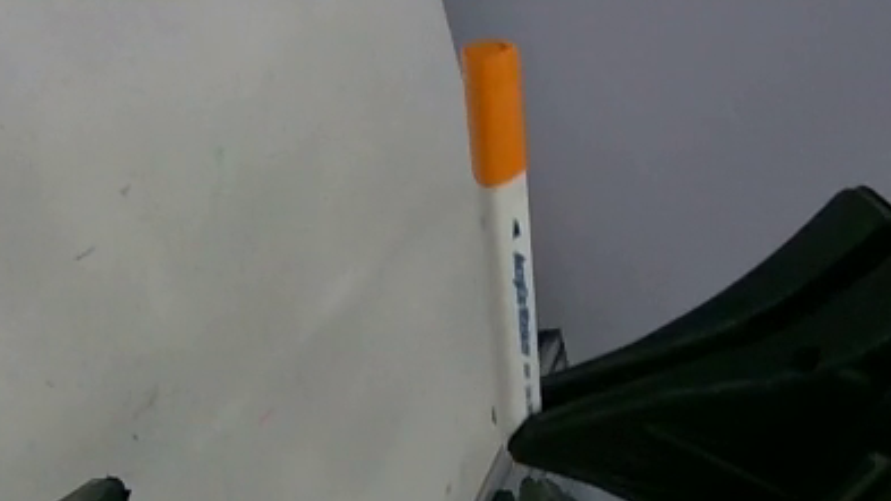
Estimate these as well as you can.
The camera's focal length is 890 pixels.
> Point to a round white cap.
Can't see any round white cap
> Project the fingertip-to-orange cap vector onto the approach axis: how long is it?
83 mm
